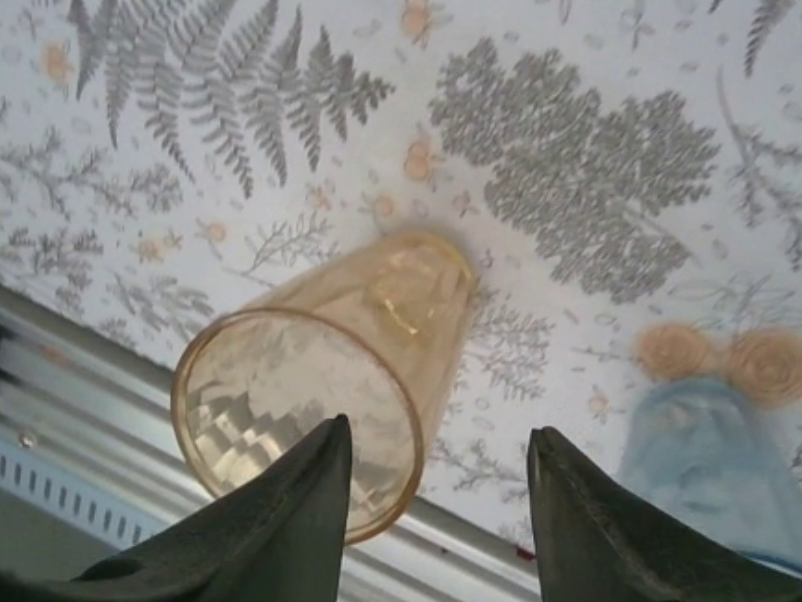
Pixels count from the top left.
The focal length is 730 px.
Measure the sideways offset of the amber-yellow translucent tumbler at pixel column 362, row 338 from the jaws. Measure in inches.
left by 0.9 inches
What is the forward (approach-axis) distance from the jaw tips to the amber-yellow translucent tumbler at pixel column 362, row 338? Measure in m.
approx. 0.053 metres
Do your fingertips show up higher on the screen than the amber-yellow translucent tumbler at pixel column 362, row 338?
no
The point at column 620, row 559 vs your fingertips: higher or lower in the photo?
lower
